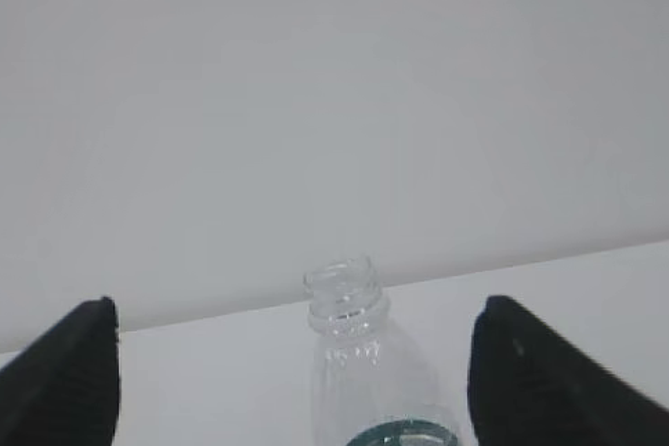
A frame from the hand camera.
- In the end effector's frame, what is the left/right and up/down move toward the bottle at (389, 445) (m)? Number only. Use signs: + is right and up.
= [0.041, -0.133]
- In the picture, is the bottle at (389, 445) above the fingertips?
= no
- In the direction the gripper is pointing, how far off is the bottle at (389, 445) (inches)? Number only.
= 3.9
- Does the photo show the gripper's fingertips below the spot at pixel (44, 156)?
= yes
